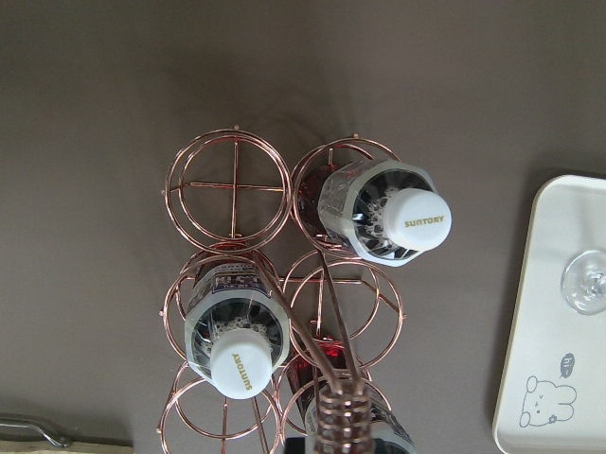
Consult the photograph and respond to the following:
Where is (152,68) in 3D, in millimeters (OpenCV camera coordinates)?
(-134, -144, 392)

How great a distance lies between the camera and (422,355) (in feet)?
1.506

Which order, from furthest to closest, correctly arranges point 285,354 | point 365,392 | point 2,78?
1. point 2,78
2. point 285,354
3. point 365,392

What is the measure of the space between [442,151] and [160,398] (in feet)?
1.211

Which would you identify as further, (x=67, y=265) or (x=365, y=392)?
(x=67, y=265)

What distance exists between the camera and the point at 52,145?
1.283 feet

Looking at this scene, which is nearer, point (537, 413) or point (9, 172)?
point (9, 172)

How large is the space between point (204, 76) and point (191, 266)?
172 millimetres

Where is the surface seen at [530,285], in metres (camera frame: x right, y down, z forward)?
(0.237, 0.058, 0.460)

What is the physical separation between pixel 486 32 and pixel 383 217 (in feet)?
0.939

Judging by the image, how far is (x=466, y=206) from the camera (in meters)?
0.443

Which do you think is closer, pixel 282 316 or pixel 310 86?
pixel 282 316

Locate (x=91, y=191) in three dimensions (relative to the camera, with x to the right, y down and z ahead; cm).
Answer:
(-19.3, -3.5, 40.0)

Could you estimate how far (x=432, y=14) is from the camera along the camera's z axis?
41.3cm

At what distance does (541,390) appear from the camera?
0.478m

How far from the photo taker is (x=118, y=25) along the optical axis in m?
0.384

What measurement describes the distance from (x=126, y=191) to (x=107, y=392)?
0.644ft

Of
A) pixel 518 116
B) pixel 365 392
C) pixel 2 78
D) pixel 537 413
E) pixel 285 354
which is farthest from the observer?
pixel 537 413

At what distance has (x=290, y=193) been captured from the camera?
406 millimetres

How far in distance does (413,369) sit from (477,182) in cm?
20.4

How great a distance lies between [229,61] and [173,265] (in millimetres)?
196

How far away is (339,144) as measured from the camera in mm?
414

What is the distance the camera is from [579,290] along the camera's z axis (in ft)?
1.522
